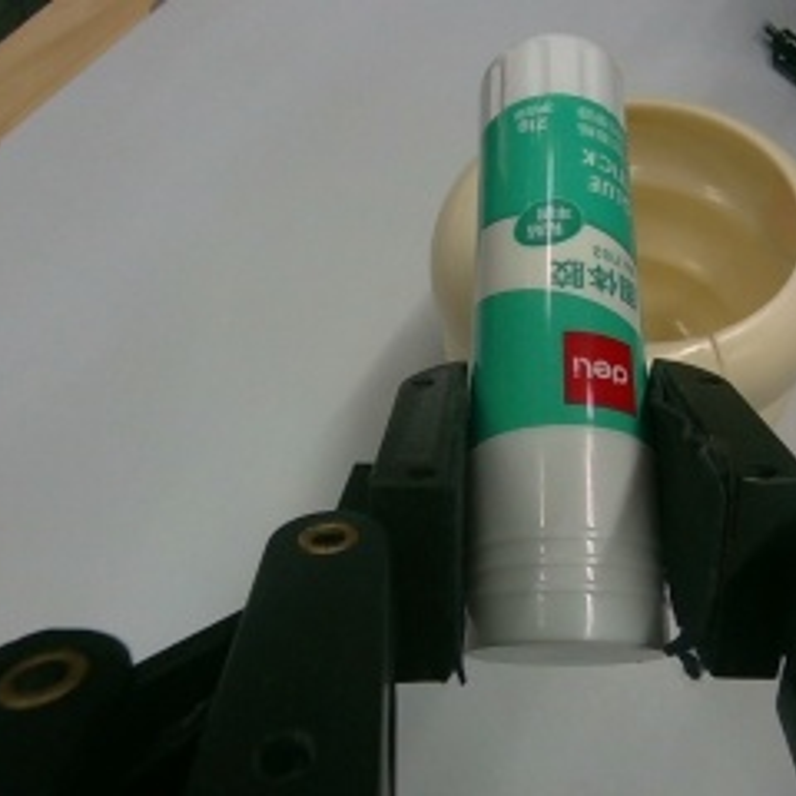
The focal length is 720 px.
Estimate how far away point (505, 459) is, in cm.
9.3
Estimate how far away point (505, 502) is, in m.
0.091
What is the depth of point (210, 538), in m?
0.245
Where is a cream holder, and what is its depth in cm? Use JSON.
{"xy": [751, 263], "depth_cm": 20.7}
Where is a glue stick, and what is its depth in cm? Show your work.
Pixel: (558, 333)
Endpoints: (475, 346), (641, 346)
Size in the image = 641 − 475 = 166 px
Actual size ≈ 2.4 cm
Depth = focal length × actual size / size in the image = 720 × 2.4 / 166 = 10.4 cm
